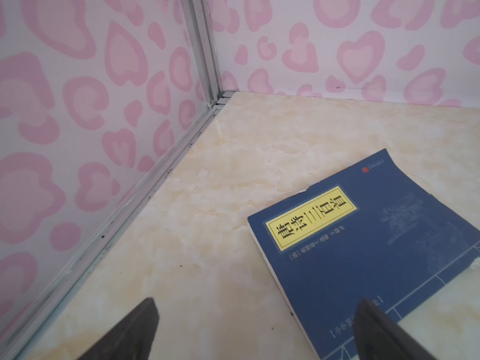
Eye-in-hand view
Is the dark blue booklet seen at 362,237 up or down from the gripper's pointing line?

down

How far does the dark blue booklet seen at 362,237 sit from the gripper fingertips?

5.7 inches

